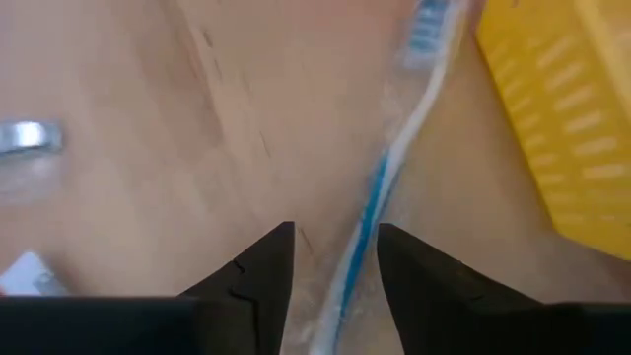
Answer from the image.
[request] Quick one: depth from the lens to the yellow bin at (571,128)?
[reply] Estimated at 4 in.
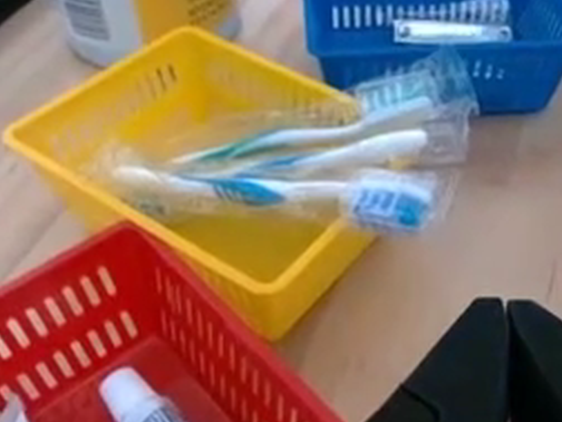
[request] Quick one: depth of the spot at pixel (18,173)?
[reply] Estimated at 16 in.
